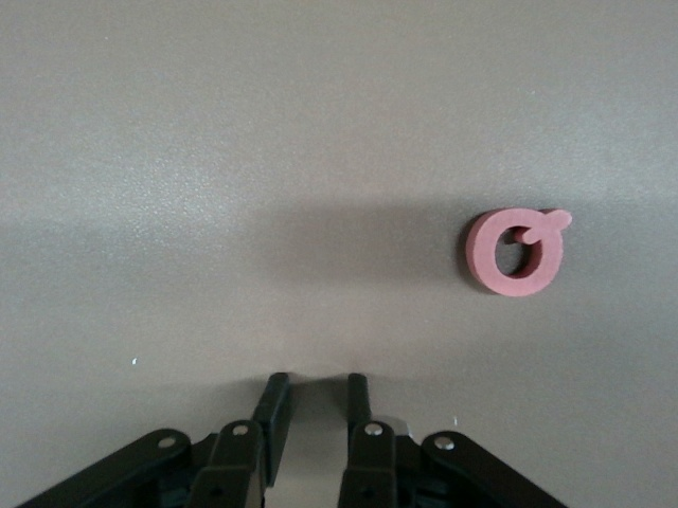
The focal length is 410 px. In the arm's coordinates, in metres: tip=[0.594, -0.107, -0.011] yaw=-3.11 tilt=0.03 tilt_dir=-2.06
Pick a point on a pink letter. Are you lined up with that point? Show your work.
Pink letter: pixel (540, 230)
Where the gripper would land: (316, 413)
Error right in the picture ≈ 0.082 m
Error up in the picture ≈ 0.071 m
Picture right, in the arm's axes = (cos(yaw), sin(yaw)) = (cos(-3.11), sin(-3.11)) = (-1.000, -0.032)
Picture up, in the arm's axes = (-sin(yaw), cos(yaw)) = (0.032, -1.000)
Move = error right × picture right + error up × picture up = 0.082 × (-1.000, -0.032) + 0.071 × (0.032, -1.000) = (-0.080, -0.074) m
Goal = tip + move = (0.594, -0.107) + (-0.080, -0.074) = (0.514, -0.181) m
Distance to move = √((-0.080)² + (-0.074)²) = 0.109 m
Lined up (within 0.02 m)? 0.109 ≥ 0.02, so no
